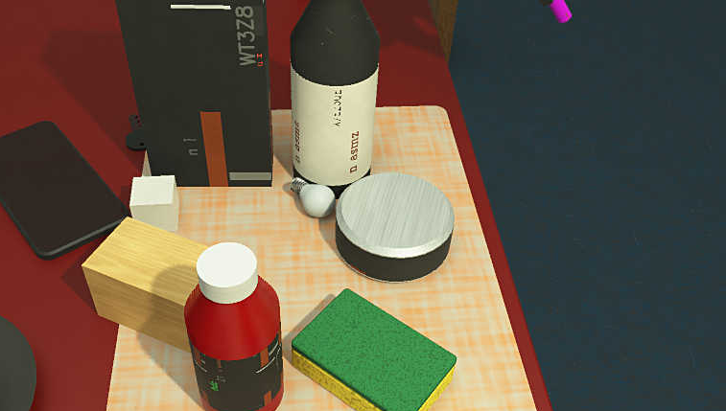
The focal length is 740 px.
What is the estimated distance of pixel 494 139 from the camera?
2.11m

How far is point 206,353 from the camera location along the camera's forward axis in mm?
389

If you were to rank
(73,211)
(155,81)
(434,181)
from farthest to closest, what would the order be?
(434,181) > (73,211) > (155,81)

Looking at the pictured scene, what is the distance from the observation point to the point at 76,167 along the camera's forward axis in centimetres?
58.1

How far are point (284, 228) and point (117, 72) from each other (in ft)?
0.84

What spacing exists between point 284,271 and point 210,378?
0.433ft

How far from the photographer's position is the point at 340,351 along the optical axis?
17.69 inches

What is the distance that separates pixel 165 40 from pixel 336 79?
115mm

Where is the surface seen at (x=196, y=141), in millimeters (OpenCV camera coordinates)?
(-124, -48, 550)

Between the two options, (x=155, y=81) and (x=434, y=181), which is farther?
(x=434, y=181)

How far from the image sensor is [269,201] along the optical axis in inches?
22.65

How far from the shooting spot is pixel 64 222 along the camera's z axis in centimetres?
53.8

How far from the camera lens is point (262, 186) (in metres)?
0.58

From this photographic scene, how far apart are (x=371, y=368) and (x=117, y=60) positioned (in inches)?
16.63

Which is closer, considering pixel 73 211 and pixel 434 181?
pixel 73 211

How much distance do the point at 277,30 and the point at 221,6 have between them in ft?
0.93

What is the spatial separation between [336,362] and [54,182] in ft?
0.91

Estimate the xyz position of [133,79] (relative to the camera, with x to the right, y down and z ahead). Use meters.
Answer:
(-0.158, -0.086, 0.510)

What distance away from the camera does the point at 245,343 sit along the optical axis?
0.38 m

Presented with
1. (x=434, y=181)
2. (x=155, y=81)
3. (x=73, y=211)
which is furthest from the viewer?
(x=434, y=181)

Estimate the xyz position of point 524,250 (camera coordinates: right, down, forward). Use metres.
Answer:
(0.393, 0.110, 1.807)

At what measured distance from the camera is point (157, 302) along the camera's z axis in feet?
1.47
